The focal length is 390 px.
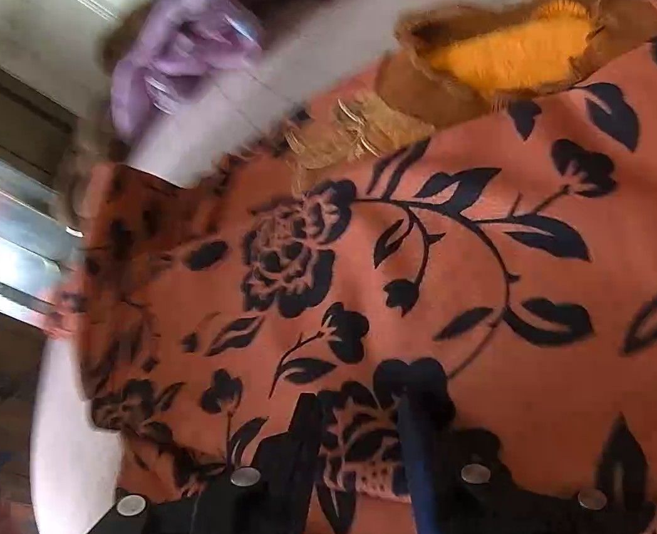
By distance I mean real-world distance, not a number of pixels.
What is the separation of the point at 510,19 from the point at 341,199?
0.128 meters

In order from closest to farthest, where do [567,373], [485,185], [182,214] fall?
[567,373] < [485,185] < [182,214]

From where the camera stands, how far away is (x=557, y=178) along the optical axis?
11.3 cm

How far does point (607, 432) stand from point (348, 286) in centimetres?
10.3

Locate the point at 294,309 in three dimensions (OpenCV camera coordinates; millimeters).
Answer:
(-14, 17, 159)

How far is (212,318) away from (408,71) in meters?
0.160

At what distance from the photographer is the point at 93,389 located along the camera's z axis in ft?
0.657

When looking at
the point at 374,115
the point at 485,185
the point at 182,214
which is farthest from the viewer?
the point at 182,214

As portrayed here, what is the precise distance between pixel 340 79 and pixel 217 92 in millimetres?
213

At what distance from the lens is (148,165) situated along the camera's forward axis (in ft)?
1.461

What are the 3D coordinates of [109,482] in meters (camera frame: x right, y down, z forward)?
(-0.172, 0.159, 0.226)

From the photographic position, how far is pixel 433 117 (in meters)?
0.164

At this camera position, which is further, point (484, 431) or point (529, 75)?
point (529, 75)

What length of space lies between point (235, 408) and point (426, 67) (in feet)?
0.593

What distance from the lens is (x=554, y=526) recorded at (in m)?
0.054

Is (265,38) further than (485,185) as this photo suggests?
Yes

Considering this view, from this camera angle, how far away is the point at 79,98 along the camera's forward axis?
2.814ft

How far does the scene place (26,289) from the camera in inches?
29.02

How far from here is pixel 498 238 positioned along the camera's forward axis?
120 mm

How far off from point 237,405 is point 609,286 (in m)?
0.150

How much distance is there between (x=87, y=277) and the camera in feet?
0.700

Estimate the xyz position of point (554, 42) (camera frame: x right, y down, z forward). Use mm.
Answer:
(98, -104, 129)

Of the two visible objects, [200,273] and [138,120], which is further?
[138,120]
